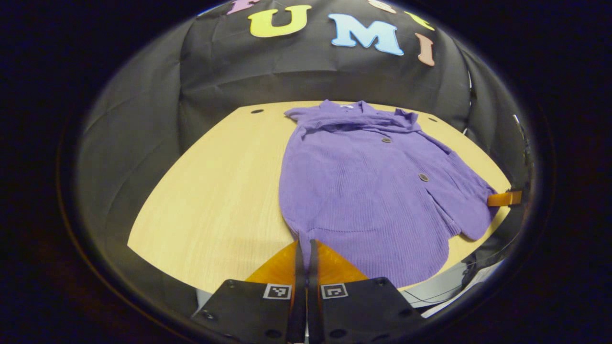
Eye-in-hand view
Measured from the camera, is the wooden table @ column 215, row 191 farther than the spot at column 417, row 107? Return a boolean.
false

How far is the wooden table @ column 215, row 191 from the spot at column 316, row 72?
0.752 m

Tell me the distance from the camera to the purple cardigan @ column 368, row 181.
0.242 m

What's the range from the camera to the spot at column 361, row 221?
0.185 m

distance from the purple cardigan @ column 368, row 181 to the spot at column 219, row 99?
0.957 m

